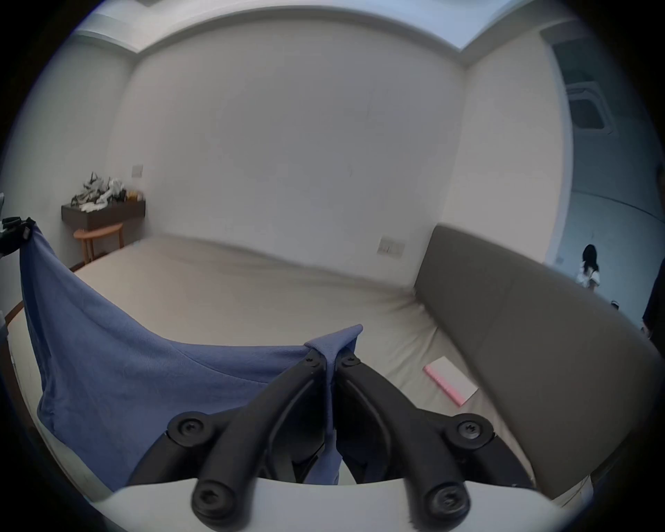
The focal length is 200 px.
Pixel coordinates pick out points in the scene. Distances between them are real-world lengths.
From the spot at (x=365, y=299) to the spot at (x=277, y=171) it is 36.5 inches.
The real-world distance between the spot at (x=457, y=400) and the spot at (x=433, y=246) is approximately 36.7 inches.
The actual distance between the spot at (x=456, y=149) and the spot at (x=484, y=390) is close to 55.4 inches.
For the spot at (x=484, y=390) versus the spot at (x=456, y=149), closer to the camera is the spot at (x=484, y=390).
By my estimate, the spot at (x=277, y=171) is 43.3 inches from the camera.
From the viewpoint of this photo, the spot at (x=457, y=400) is 18.9 inches away.
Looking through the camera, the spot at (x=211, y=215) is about 46.5 inches away.
